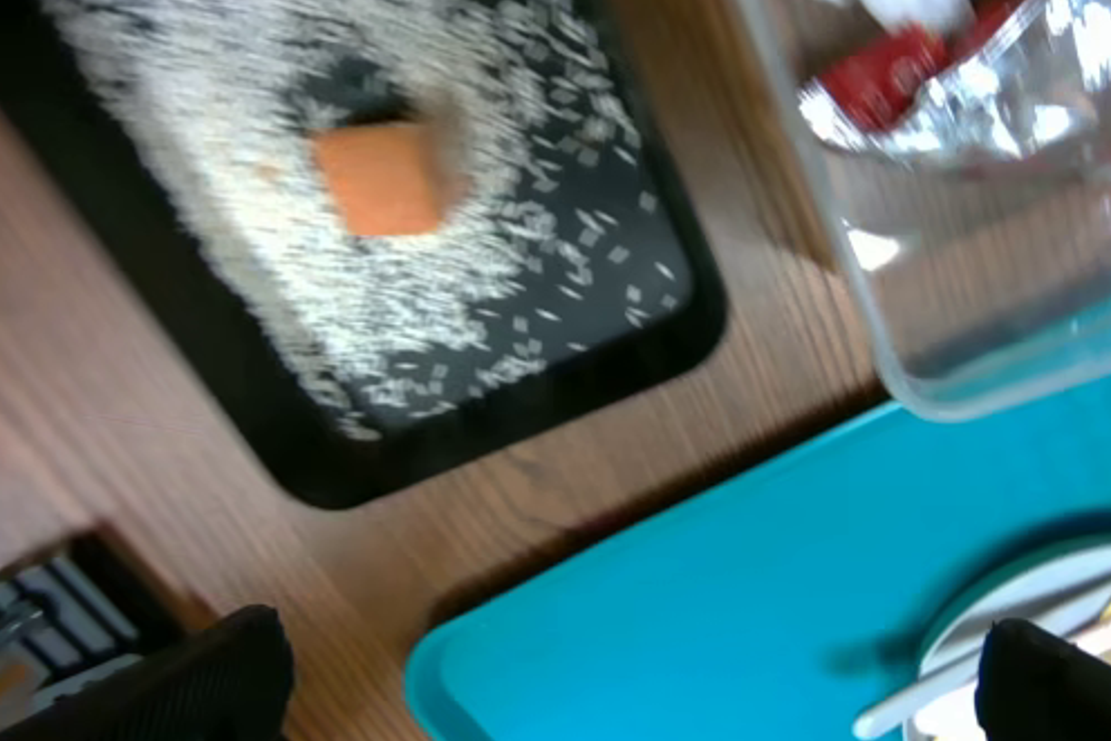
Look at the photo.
(1) Checking: how far is the black tray at <332, 469> from my camera right now?
A. 6.6 inches
B. 11.8 inches
C. 37.3 inches
D. 20.9 inches
Solution: B
(2) Do you know how wide the red wrapper at <874, 81> is? [inches]
Solution: 0.9 inches
(3) Along the viewing direction, how far away is the red wrapper at <874, 81>?
A. 27.7 inches
B. 15.6 inches
C. 8.8 inches
Solution: C
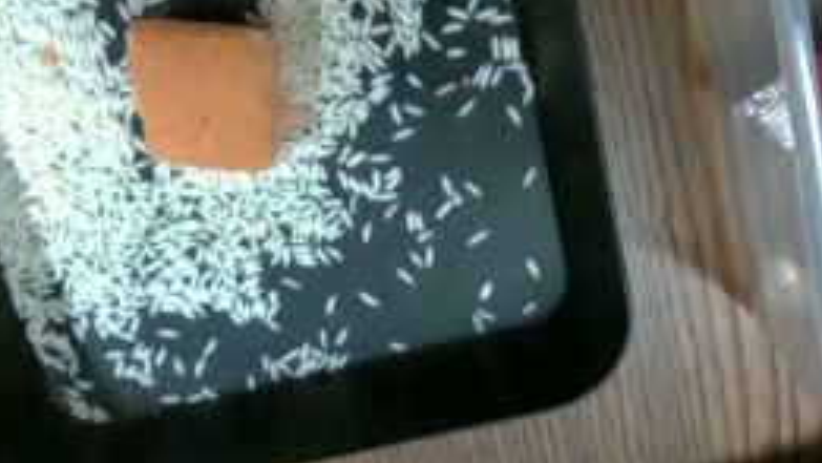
(4) Checking: how far is the black tray at <64, 461> from my camera right now?
A. 12.4 inches
B. 37.4 inches
C. 21.6 inches
Solution: A
(5) Do you know how wide the orange cube at <206, 64> is?
A. 2.3 inches
B. 1.4 inches
Solution: B
(6) Along the viewing direction, how far away is the orange cube at <206, 64>?
A. 4.7 inches
B. 22.9 inches
C. 10.4 inches
Solution: C
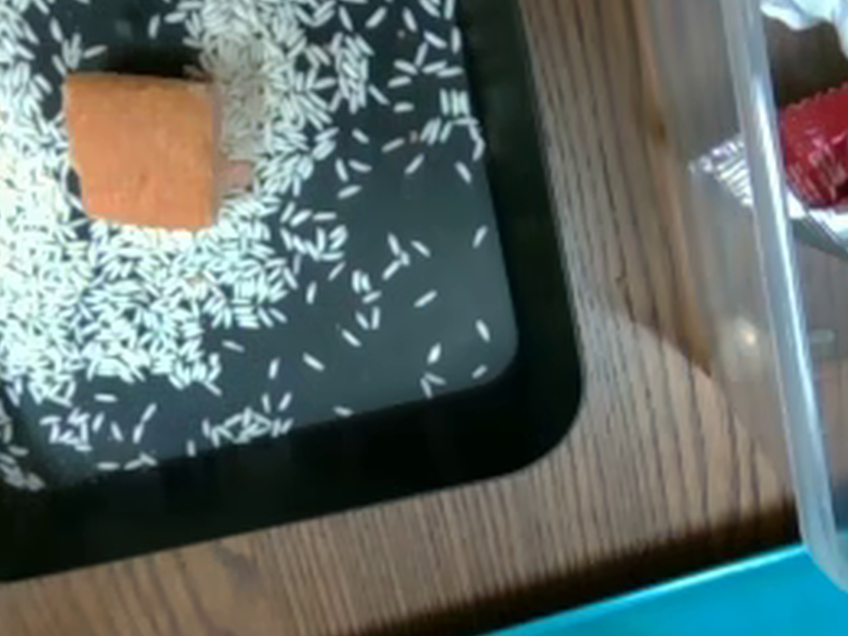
(7) Checking: how far is the black tray at <353, 461> from my camera right now?
A. 6.5 inches
B. 12.2 inches
C. 3.4 inches
Solution: B
(8) Along the viewing direction, how far away is the orange cube at <145, 119>?
A. 10.4 inches
B. 4.8 inches
Solution: A
